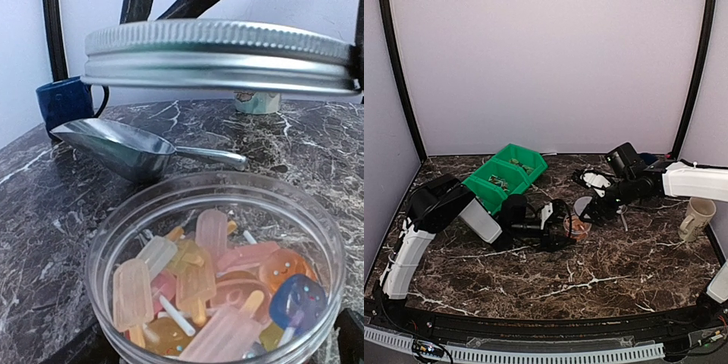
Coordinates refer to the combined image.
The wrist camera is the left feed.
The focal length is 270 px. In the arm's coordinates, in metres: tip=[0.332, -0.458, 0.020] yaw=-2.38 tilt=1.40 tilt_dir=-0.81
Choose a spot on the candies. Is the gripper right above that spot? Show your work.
Candies: at (214, 275)
Where the gripper would land: (230, 333)
Gap right in the picture ≈ -0.005 m
Gap up in the picture ≈ 0.015 m
Picture right, in the arm's axes = (cos(yaw), sin(yaw)) = (cos(-2.38), sin(-2.38)) = (-0.724, -0.690)
Picture up, in the arm's axes = (-sin(yaw), cos(yaw)) = (0.690, -0.724)
Move = gap right · picture right + gap up · picture up = -0.005 · (-0.724, -0.690) + 0.015 · (0.690, -0.724) = (0.014, -0.007) m
Goal = tip + move = (0.332, -0.458) + (0.014, -0.007) = (0.346, -0.465) m
Distance to move = √(0.014² + (-0.007)²) = 0.016 m
Lined up (within 0.02 m)? 0.016 < 0.02, so yes
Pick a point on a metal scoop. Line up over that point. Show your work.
Metal scoop: at (123, 151)
Where the gripper would land: (230, 333)
Gap right in the picture ≈ -0.082 m
Gap up in the picture ≈ 0.140 m
Picture right, in the arm's axes = (cos(yaw), sin(yaw)) = (cos(-2.38), sin(-2.38)) = (-0.724, -0.690)
Picture up, in the arm's axes = (-sin(yaw), cos(yaw)) = (0.690, -0.724)
Move = gap right · picture right + gap up · picture up = -0.082 · (-0.724, -0.690) + 0.140 · (0.690, -0.724) = (0.156, -0.045) m
Goal = tip + move = (0.332, -0.458) + (0.156, -0.045) = (0.488, -0.503) m
Distance to move = √(0.156² + (-0.045)²) = 0.162 m
Lined up before the move (within 0.02 m)? 0.162 ≥ 0.02, so no
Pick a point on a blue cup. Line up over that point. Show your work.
Blue cup: at (64, 103)
Where the gripper would land: (230, 333)
Gap right in the picture ≈ -0.233 m
Gap up in the picture ≈ 0.301 m
Picture right, in the arm's axes = (cos(yaw), sin(yaw)) = (cos(-2.38), sin(-2.38)) = (-0.724, -0.690)
Picture up, in the arm's axes = (-sin(yaw), cos(yaw)) = (0.690, -0.724)
Move = gap right · picture right + gap up · picture up = -0.233 · (-0.724, -0.690) + 0.301 · (0.690, -0.724) = (0.376, -0.057) m
Goal = tip + move = (0.332, -0.458) + (0.376, -0.057) = (0.708, -0.515) m
Distance to move = √(0.376² + (-0.057)²) = 0.380 m
Lined up before the move (within 0.02 m)? 0.380 ≥ 0.02, so no
